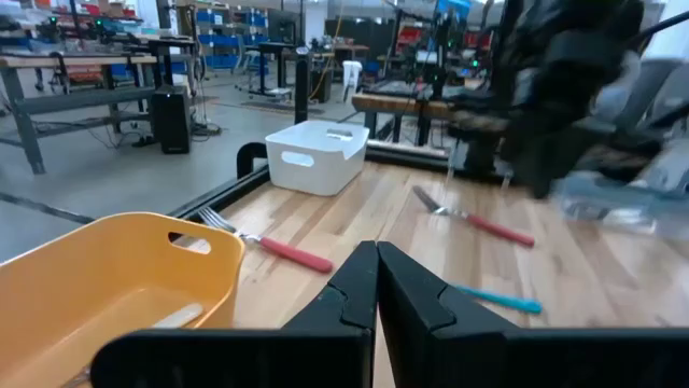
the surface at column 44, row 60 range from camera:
105.1 inches
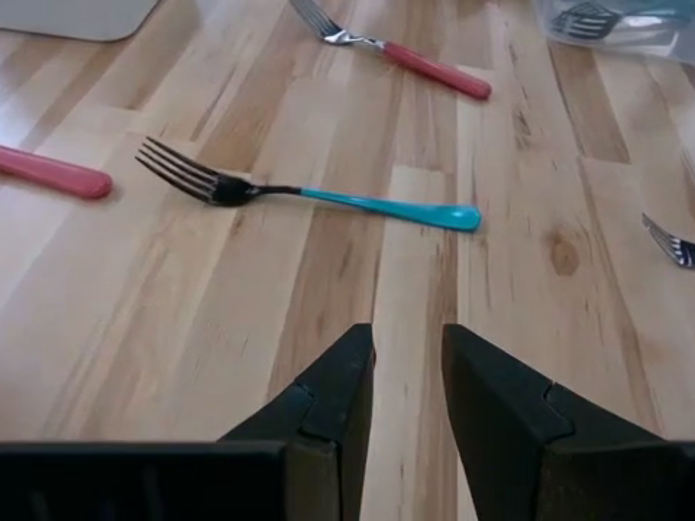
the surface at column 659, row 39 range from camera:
17.0 inches
